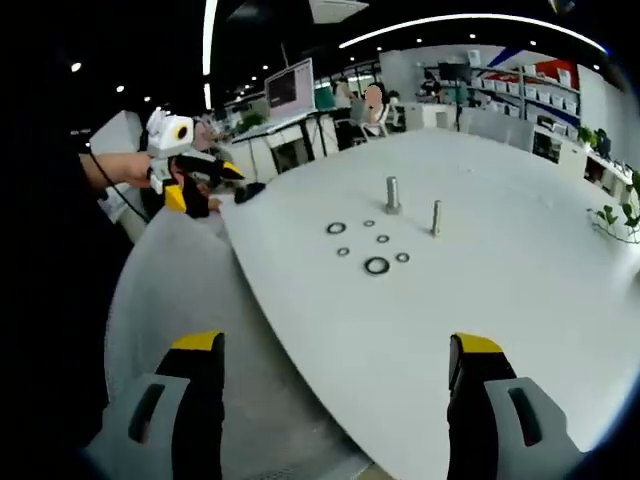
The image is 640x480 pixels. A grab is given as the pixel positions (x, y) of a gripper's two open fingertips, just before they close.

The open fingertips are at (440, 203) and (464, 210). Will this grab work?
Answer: No

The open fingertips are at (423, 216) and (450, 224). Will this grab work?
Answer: Yes

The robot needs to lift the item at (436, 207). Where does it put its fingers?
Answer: [[426, 220], [446, 223]]

